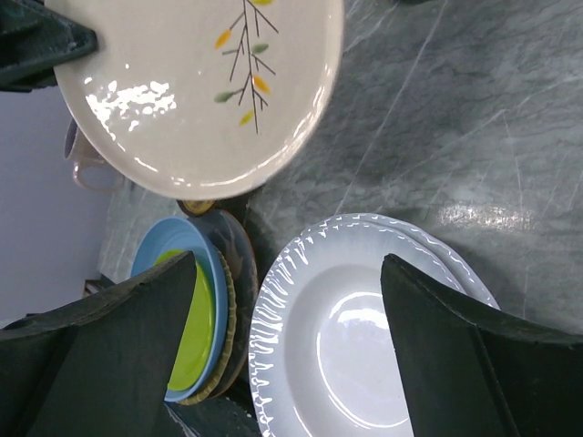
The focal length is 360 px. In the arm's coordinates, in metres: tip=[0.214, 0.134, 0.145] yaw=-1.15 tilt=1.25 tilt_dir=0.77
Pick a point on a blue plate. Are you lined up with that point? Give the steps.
Blue plate: at (173, 232)
Spot straight below the gripper: (440, 276)
Error right in the picture ≈ -0.295 m
Error up in the picture ≈ 0.062 m
Picture right, in the arm's axes = (cos(yaw), sin(yaw)) = (cos(-1.15), sin(-1.15)) = (0.408, -0.913)
Picture up, in the arm's axes = (-sin(yaw), cos(yaw)) = (0.913, 0.408)
Move = error right · picture right + error up · picture up = -0.295 · (0.408, -0.913) + 0.062 · (0.913, 0.408) = (-0.064, 0.295) m
New position = tip + move = (0.214, 0.134) + (-0.064, 0.295) = (0.150, 0.429) m
Distance to move = √((-0.064)² + 0.295²) = 0.302 m
Lined up (within 0.02 m)? 0.302 ≥ 0.02, so no
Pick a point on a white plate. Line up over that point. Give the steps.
White plate: at (155, 97)
Spot straight below the gripper: (440, 276)
Error right in the picture ≈ -0.113 m
Error up in the picture ≈ 0.117 m
Picture right, in the arm's axes = (cos(yaw), sin(yaw)) = (cos(-1.15), sin(-1.15)) = (0.408, -0.913)
Picture up, in the arm's axes = (-sin(yaw), cos(yaw)) = (0.913, 0.408)
Move = error right · picture right + error up · picture up = -0.113 · (0.408, -0.913) + 0.117 · (0.913, 0.408) = (0.061, 0.151) m
New position = tip + move = (0.214, 0.134) + (0.061, 0.151) = (0.275, 0.285) m
Distance to move = √(0.061² + 0.151²) = 0.163 m
Already lined up (within 0.02 m)? 0.163 ≥ 0.02, so no
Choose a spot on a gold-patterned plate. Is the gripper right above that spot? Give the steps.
Gold-patterned plate: at (209, 386)
Spot straight below the gripper: (440, 276)
Error right in the picture ≈ -0.221 m
Error up in the picture ≈ -0.099 m
Picture right, in the arm's axes = (cos(yaw), sin(yaw)) = (cos(-1.15), sin(-1.15)) = (0.408, -0.913)
Picture up, in the arm's axes = (-sin(yaw), cos(yaw)) = (0.913, 0.408)
Move = error right · picture right + error up · picture up = -0.221 · (0.408, -0.913) + (-0.099) · (0.913, 0.408) = (-0.181, 0.161) m
New position = tip + move = (0.214, 0.134) + (-0.181, 0.161) = (0.033, 0.295) m
Distance to move = √((-0.181)² + 0.161²) = 0.242 m
Lined up (within 0.02 m)? 0.242 ≥ 0.02, so no
